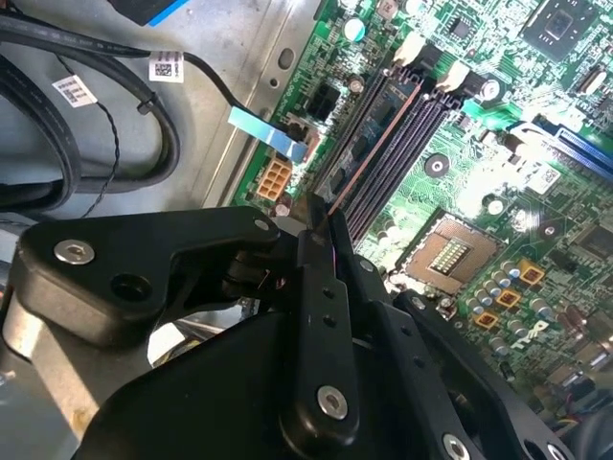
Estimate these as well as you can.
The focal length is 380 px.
Query: Let me know the depth of the ram seen at (378, 144). Use cm.
Result: About 17.1 centimeters.
Query: Compare the depth of the spot at pixel (516, 123) and the spot at pixel (559, 429). Which is farther?
Result: The spot at pixel (559, 429), it's more distant.
Query: The spot at pixel (345, 319) nearer to the lens than the spot at pixel (465, 286)? True or false?
Result: True.
Query: If I'm looking through this camera, how far away is the spot at pixel (502, 195) (cm)?
Result: It's roughly 18.9 centimeters from the lens.
Query: How far does the spot at pixel (282, 339) lie from the point of view of this shot (cm)?
Result: It's about 8.2 centimeters away.
Query: Please report the distance between the lens and the spot at pixel (273, 203). Use cm.
Result: Maybe 18.4 centimeters.
Query: So how far is the ram seen at (378, 144) from the spot at pixel (345, 319) (cm)?
Result: It comes to 10.5 centimeters.
